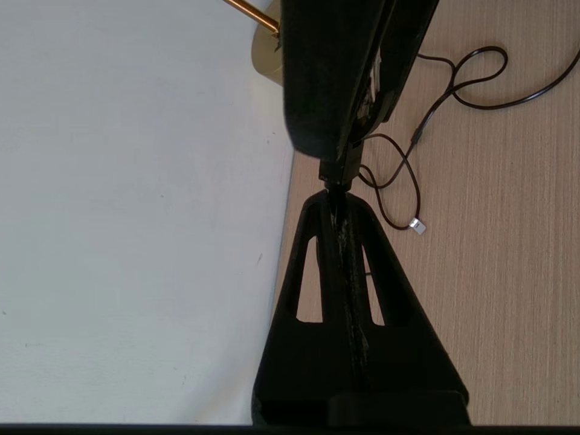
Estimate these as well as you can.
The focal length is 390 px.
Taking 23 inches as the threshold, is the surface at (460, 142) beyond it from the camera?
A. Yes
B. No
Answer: B
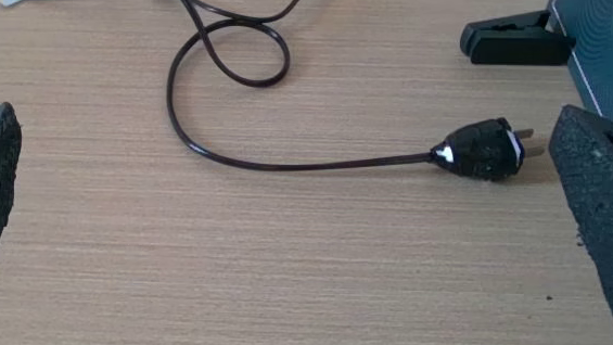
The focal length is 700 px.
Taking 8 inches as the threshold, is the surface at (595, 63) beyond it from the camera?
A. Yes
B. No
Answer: A
